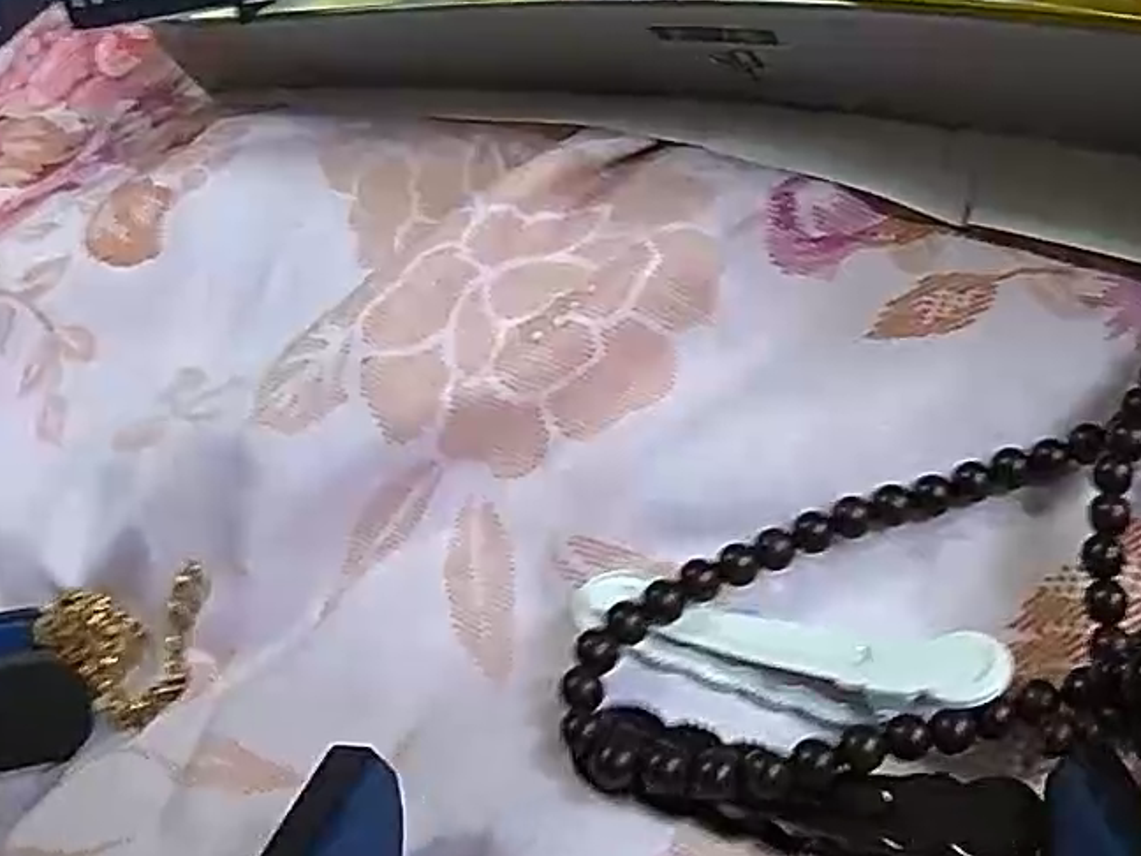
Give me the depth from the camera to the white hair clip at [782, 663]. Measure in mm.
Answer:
The distance between the lens and the white hair clip at [782, 663] is 136 mm.
